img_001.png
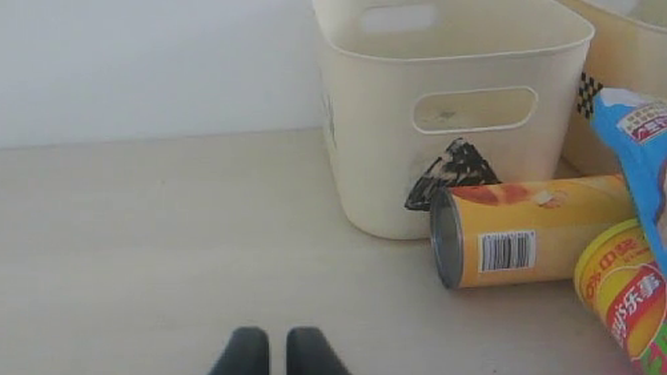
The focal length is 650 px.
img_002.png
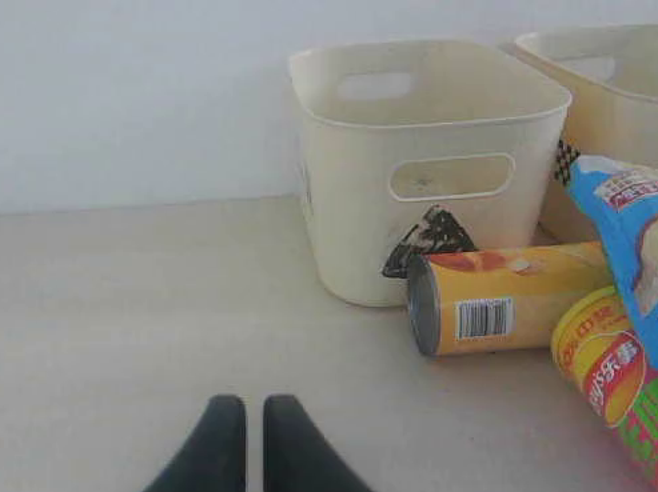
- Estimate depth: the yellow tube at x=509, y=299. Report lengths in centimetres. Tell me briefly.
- Approximately 40.4 cm.
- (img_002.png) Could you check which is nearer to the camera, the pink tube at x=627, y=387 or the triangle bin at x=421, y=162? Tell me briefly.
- Going with the pink tube.
